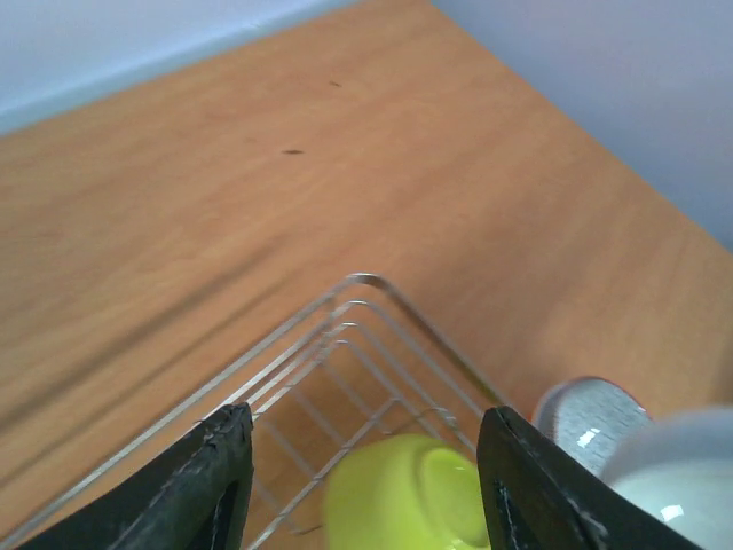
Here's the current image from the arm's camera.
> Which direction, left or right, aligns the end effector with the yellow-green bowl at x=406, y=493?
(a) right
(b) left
(a)
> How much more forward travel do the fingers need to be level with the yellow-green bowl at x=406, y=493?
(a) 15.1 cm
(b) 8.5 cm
(b)
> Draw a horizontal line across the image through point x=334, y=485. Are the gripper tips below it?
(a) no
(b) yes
(a)
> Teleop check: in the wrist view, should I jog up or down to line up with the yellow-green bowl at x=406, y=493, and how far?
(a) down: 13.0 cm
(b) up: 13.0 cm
(a)
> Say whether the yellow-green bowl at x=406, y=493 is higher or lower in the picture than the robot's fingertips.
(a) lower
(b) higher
(a)
